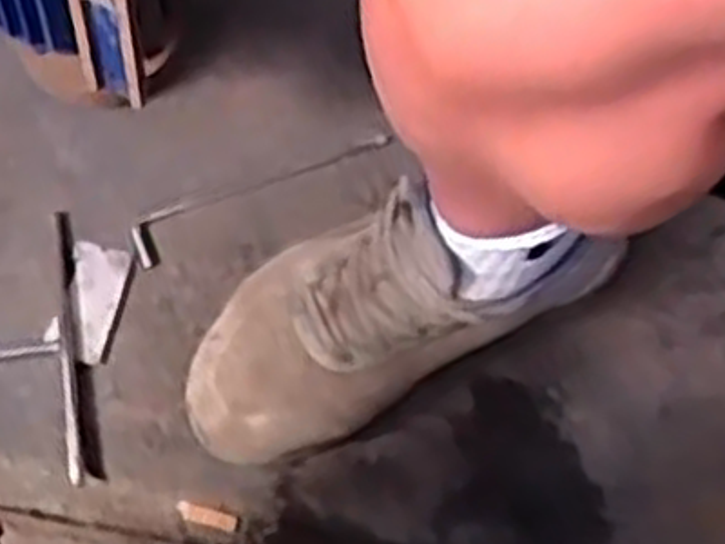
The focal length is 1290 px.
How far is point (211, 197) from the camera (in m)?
0.876
